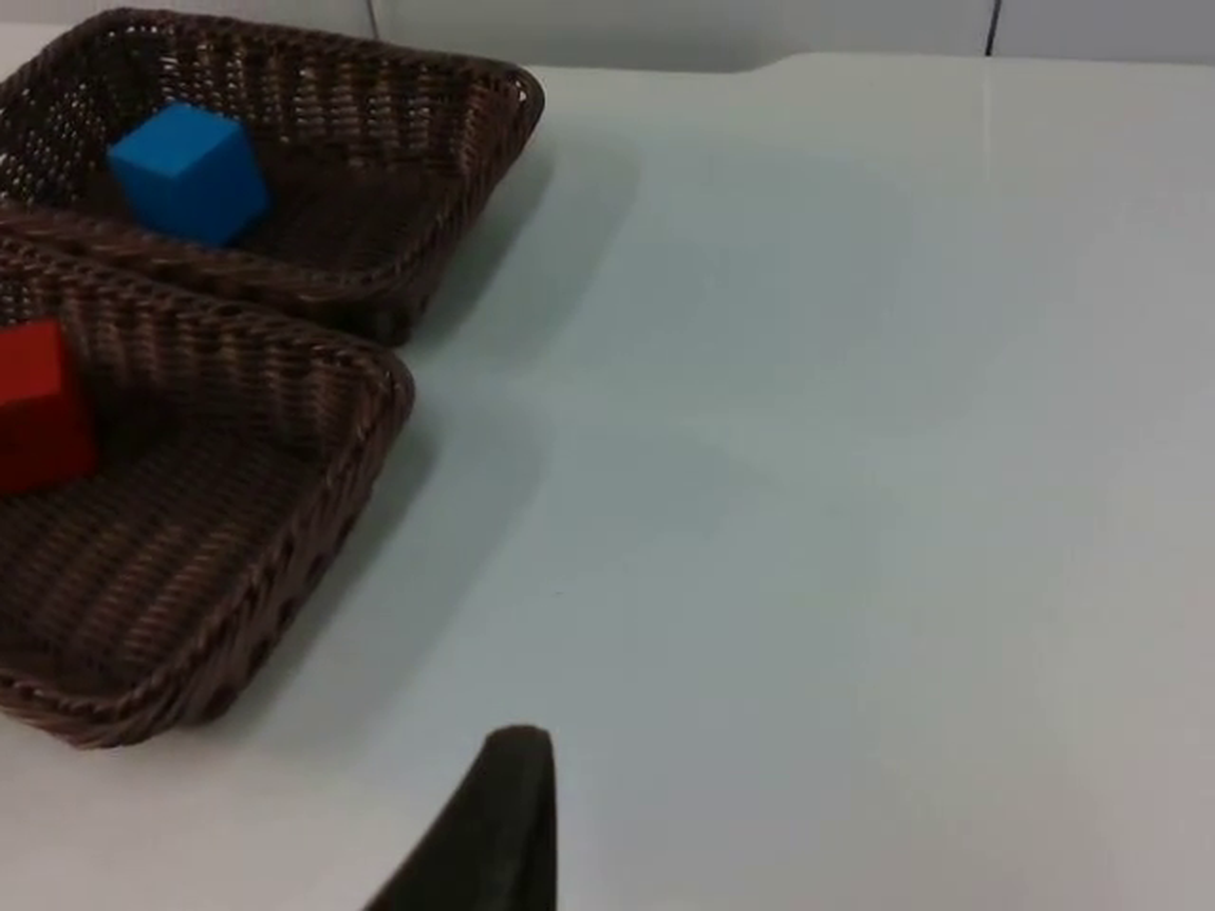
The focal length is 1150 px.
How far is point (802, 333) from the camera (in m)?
0.567
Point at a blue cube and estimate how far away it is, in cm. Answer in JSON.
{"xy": [186, 171], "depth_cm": 57.1}
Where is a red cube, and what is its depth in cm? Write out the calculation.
Pixel: (38, 409)
Edges: (48, 319), (48, 484)
Span in the image = 484 - 319 = 165 px
Physical span ≈ 7.2 cm
Depth = focal length × physical span / span in the image = 1150 × 7.2 / 165 = 50.2 cm
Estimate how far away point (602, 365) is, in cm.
56.2
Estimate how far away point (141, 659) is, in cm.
45.0
